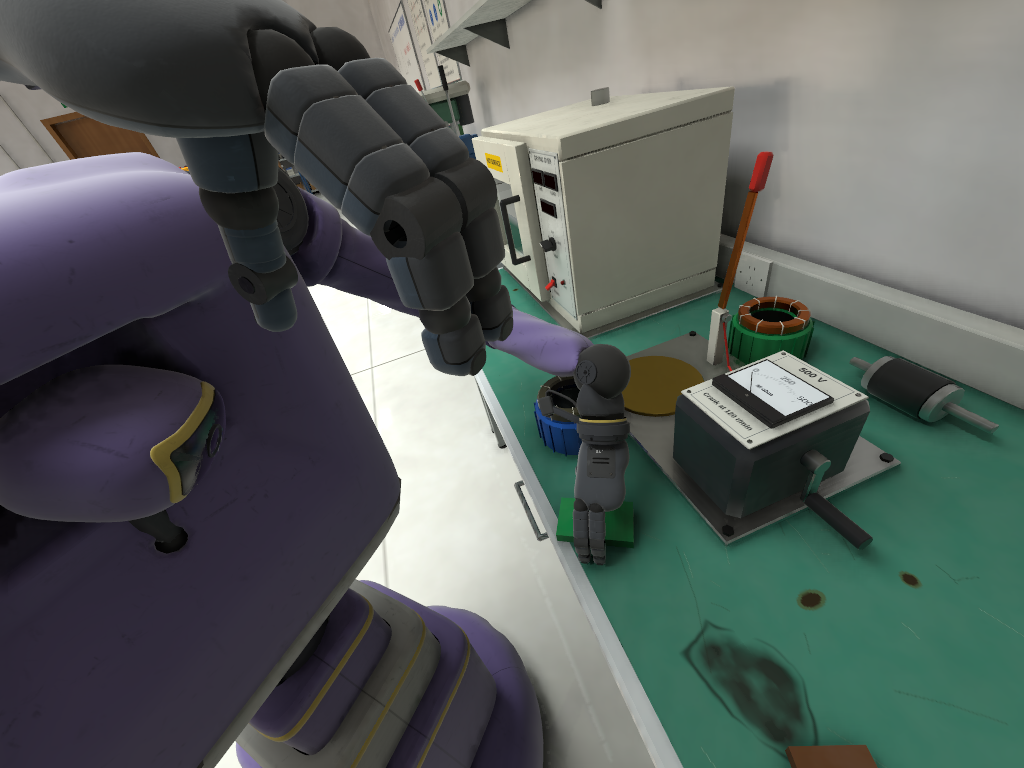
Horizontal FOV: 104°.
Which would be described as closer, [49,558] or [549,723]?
[49,558]

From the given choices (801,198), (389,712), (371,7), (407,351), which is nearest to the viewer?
(389,712)

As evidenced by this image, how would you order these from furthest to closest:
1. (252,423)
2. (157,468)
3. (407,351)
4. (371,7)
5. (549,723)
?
(371,7) > (407,351) > (549,723) > (252,423) > (157,468)

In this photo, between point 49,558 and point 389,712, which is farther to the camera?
point 389,712

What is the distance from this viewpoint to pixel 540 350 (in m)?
0.539

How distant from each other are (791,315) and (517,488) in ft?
1.934

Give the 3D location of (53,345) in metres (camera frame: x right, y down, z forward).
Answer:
(-0.248, -0.021, 0.217)

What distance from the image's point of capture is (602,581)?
0.495m

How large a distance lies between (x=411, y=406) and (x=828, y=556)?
6.409 feet

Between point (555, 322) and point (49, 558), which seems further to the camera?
point (555, 322)

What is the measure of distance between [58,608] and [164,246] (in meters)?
0.247

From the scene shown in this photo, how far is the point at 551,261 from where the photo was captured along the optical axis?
931 mm

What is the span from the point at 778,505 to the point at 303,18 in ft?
2.041

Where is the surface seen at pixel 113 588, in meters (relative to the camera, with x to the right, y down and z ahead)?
(-0.281, 0.144, 0.283)

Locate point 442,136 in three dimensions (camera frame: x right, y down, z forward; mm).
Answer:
(-18, -64, 103)

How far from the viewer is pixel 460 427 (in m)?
1.970

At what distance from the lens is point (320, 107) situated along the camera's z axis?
84mm

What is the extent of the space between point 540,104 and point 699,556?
1940 mm

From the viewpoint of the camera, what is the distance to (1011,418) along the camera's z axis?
55.4 centimetres

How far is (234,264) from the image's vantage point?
15.2cm

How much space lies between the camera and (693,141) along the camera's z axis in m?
0.768

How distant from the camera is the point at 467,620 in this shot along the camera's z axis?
3.484 ft

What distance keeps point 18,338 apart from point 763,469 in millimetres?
602
